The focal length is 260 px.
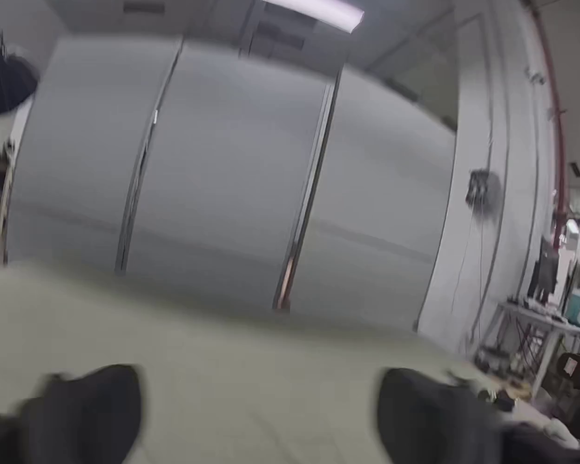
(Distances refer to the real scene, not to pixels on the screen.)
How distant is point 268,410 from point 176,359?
255mm

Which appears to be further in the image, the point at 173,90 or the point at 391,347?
the point at 173,90

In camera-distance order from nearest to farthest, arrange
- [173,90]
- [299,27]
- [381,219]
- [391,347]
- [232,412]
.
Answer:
[232,412]
[391,347]
[173,90]
[381,219]
[299,27]

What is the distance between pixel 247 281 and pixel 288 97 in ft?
3.88

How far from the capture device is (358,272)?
176.6 cm

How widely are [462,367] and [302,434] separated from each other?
3.218 feet

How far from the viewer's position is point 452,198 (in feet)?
8.71

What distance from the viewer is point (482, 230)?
220.7cm

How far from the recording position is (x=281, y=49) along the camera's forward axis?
6.14 meters

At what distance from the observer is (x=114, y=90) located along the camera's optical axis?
48.61 inches

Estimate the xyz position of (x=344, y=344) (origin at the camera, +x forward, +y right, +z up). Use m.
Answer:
(0.976, 0.223, -0.439)

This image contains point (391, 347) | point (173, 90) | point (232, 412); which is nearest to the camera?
point (232, 412)

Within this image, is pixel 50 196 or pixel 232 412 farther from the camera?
pixel 50 196

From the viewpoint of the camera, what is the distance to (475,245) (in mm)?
2251

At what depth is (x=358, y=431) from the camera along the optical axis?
1.518ft

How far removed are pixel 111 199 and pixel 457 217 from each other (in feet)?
10.22

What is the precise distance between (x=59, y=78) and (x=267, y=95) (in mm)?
1421

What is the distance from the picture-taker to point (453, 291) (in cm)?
237.6

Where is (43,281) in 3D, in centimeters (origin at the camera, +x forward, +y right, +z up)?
(60.8, -81.7, -15.2)

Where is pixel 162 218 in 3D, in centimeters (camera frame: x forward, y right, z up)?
(140.0, -72.9, 8.9)

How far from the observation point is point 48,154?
114.1cm

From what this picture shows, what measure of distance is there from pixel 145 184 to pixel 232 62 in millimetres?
931

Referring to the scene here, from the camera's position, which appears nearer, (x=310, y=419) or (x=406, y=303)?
(x=310, y=419)
